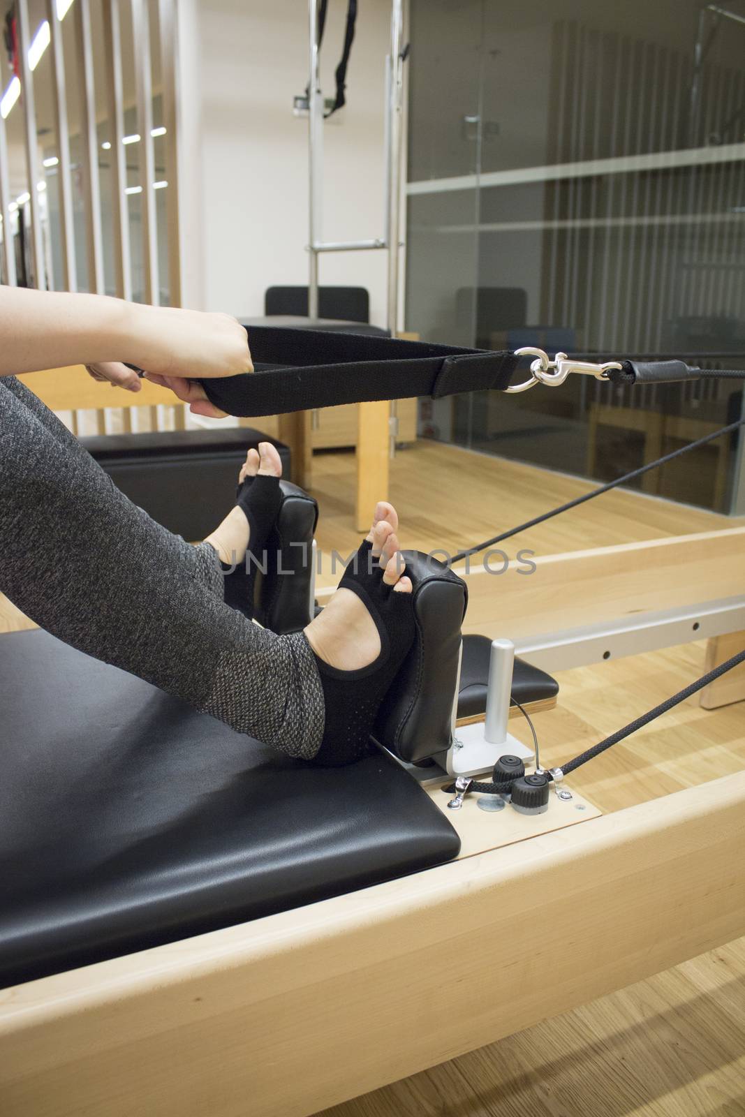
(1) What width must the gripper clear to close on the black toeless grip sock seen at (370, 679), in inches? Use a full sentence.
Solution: Measured across, the black toeless grip sock seen at (370, 679) comes to 2.9 in.
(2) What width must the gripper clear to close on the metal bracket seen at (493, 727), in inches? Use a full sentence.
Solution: Measured across, the metal bracket seen at (493, 727) comes to 3.3 in.
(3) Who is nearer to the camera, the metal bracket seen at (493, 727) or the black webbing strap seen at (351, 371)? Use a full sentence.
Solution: Of the metal bracket seen at (493, 727) and the black webbing strap seen at (351, 371), the shallower in depth is the black webbing strap.
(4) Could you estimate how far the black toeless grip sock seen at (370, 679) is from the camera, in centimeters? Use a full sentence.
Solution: The estimated depth of the black toeless grip sock seen at (370, 679) from the camera is 116.9 cm.
